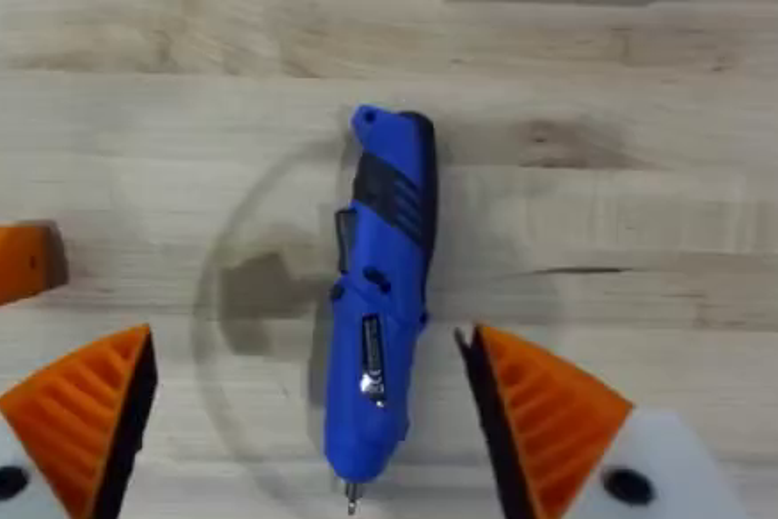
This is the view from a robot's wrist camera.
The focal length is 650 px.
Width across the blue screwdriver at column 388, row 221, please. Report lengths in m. ~0.051 m.
